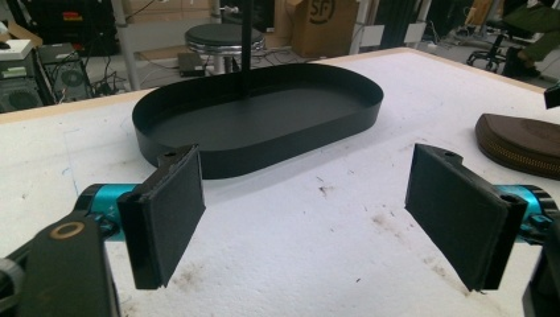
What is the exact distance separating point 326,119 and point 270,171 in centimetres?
12.5

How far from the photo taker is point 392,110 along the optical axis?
0.39 m

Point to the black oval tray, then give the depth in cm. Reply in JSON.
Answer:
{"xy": [264, 122], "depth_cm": 33.7}

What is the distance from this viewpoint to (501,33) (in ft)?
8.74

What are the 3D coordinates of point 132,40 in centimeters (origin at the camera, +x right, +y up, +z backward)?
(-81.5, 65.4, -157.4)

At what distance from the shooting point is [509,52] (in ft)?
8.43

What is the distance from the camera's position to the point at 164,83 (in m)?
1.99

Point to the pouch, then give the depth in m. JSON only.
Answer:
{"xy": [522, 141], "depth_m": 0.284}

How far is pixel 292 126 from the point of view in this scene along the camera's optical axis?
33.4 cm

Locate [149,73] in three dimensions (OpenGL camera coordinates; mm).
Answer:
(-975, 638, -2135)

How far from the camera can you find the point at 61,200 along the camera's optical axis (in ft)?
0.72

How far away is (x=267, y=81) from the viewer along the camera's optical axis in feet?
1.33

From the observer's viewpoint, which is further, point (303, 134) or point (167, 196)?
point (303, 134)

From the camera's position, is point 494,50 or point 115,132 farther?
point 494,50

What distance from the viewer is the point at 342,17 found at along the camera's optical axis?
99.98 inches

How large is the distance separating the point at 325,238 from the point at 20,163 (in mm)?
270

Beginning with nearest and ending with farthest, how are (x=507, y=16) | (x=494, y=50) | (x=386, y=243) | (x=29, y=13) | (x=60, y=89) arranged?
(x=386, y=243) < (x=60, y=89) < (x=29, y=13) < (x=507, y=16) < (x=494, y=50)

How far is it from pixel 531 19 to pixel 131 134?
319.4cm

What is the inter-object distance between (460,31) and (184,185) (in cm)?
463.6
